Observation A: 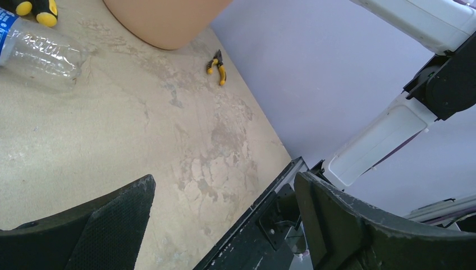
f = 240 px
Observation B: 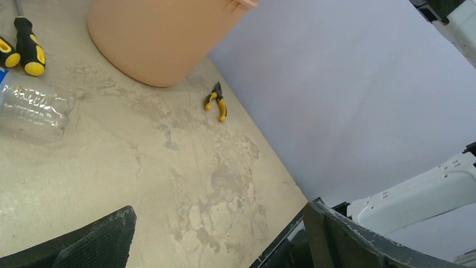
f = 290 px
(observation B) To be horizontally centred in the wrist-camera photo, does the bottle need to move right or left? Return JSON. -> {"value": "right"}
